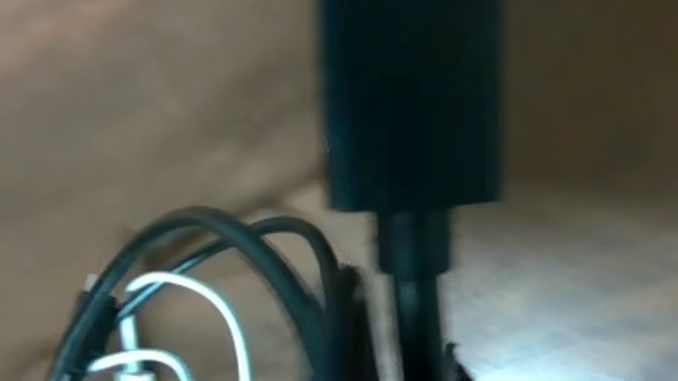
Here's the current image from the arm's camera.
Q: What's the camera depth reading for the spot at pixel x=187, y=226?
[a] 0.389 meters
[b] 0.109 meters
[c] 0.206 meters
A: [c] 0.206 meters
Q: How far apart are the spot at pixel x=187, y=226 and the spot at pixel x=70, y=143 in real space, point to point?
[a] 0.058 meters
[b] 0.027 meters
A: [a] 0.058 meters
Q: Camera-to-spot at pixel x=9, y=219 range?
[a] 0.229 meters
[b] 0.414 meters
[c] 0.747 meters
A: [a] 0.229 meters
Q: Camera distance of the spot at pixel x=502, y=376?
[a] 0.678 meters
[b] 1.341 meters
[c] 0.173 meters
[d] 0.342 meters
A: [c] 0.173 meters
